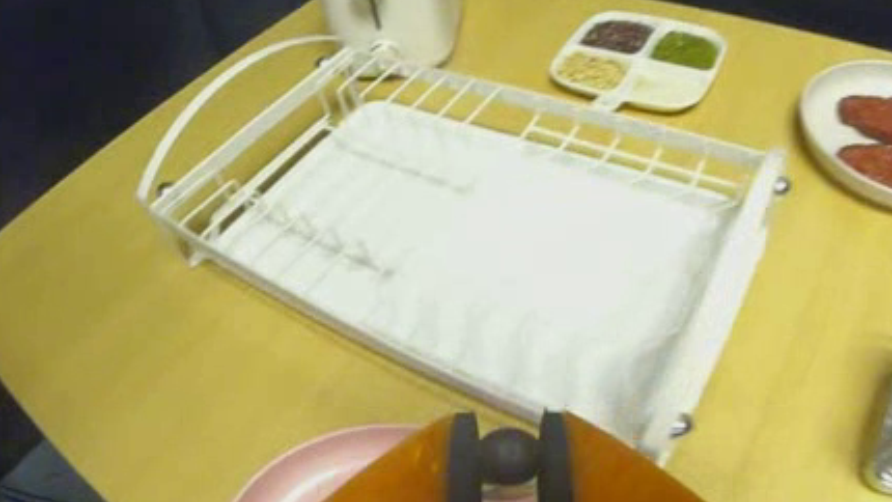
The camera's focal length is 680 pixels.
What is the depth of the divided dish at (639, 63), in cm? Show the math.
Physical size: about 16.1 cm
Edges: (556, 54), (719, 70)
Size in the image = sqrt((719 - 556)^2 + (70 - 54)^2) = 164 px
Depth = focal length * physical size / size in the image = 680 * 16.1 / 164 = 66.8 cm
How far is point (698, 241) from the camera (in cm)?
46.5
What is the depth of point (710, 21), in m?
0.73
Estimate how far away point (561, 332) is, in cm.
41.7
